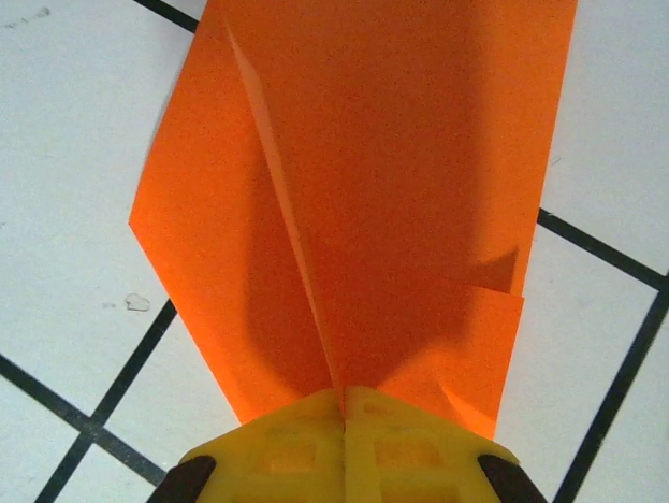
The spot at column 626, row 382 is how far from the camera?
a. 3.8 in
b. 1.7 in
a
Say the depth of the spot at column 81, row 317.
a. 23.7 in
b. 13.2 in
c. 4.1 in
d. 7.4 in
c
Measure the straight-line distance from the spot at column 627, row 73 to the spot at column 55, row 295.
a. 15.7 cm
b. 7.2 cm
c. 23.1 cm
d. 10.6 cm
a
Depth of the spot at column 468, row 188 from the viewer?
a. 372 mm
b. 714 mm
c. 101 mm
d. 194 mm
c
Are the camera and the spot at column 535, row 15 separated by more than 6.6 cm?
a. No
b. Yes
b
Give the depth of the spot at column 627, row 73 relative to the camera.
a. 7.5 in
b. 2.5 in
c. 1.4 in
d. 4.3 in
d
